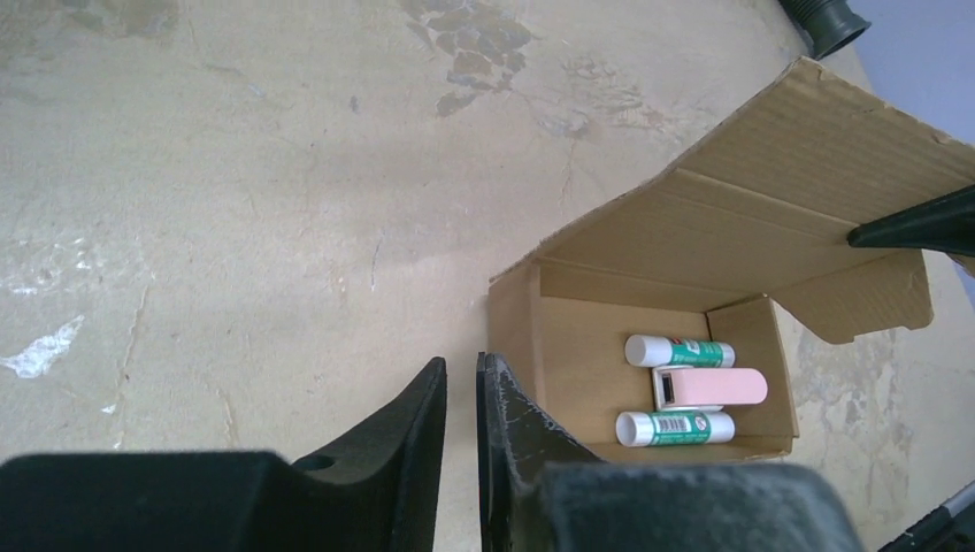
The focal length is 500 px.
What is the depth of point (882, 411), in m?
0.418
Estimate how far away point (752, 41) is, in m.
0.503
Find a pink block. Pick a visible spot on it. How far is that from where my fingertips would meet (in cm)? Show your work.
Where the fingertips would meet: pixel (468, 361), depth ≈ 14.8 cm
Pink block: pixel (711, 386), depth ≈ 29.7 cm
Ahead = object depth − fingertip depth = 29.7 − 14.8 = 14.9 cm
Right of the fingertips ≈ 13.9 cm
Down from the fingertips ≈ 4.0 cm
Straight-line distance = √(ahead² + right² + down²) = √(14.9² + 13.9² + 4.0²) = 20.8 cm
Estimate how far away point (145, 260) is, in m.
0.224
